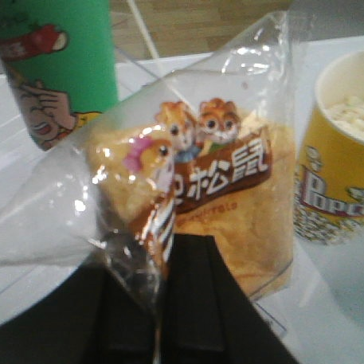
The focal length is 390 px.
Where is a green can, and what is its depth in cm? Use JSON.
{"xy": [56, 64], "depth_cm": 20.7}
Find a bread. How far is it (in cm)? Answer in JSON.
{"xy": [223, 199], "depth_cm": 12.2}
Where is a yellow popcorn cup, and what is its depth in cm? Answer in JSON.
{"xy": [354, 152], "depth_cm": 29.8}
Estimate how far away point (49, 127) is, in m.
0.237
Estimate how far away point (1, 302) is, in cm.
40.8
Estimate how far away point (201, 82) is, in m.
0.131
